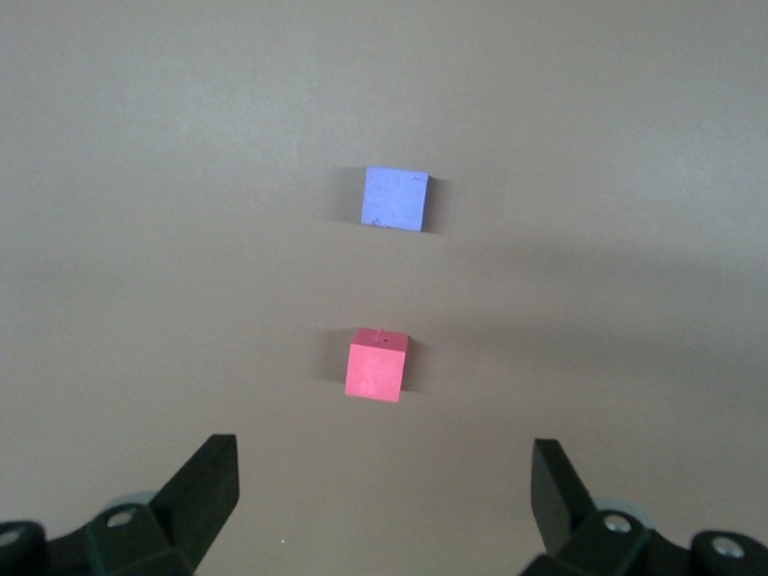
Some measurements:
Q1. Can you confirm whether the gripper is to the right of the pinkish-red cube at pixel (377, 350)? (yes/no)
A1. yes

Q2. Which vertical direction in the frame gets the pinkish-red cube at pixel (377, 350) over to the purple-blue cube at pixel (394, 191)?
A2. up

